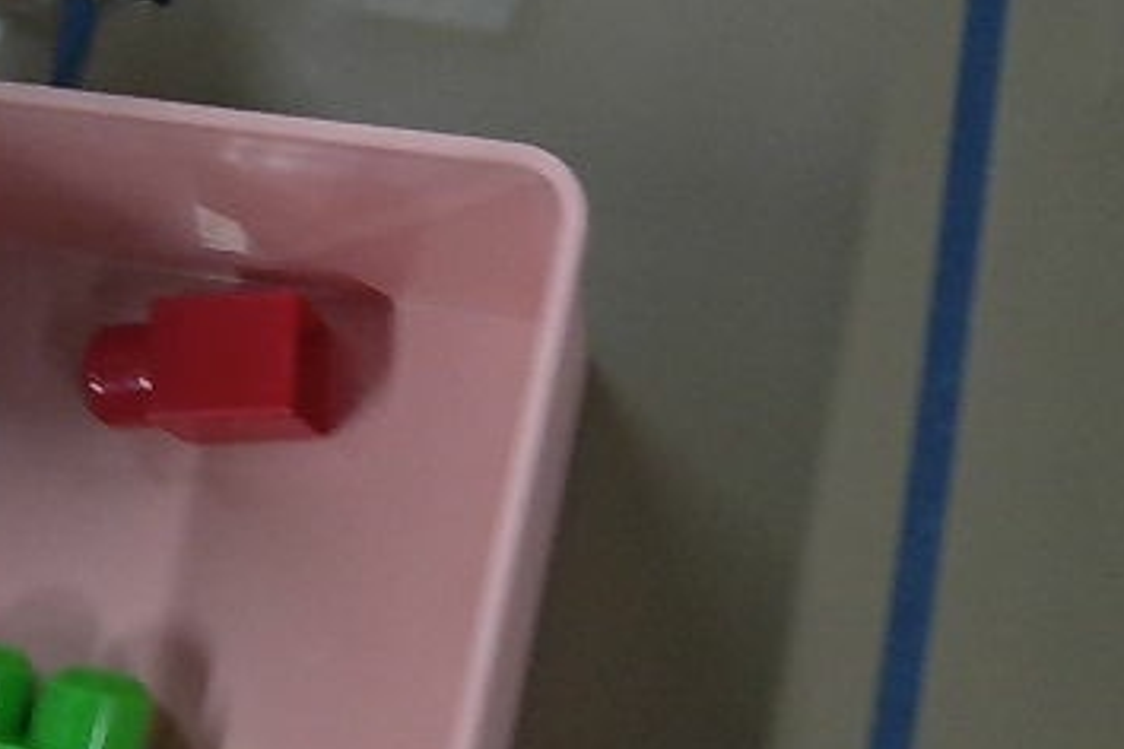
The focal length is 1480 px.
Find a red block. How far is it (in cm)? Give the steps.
Location: (230, 363)
Edge pixels: (83, 381), (332, 354)
Size in the image = sqrt((332 - 83)^2 + (381 - 354)^2) = 250 px
Actual size ≈ 6.3 cm
Depth = focal length * actual size / size in the image = 1480 * 6.3 / 250 = 37.3 cm
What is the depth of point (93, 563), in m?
0.386
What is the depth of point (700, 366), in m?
0.362
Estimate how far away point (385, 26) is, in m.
0.395
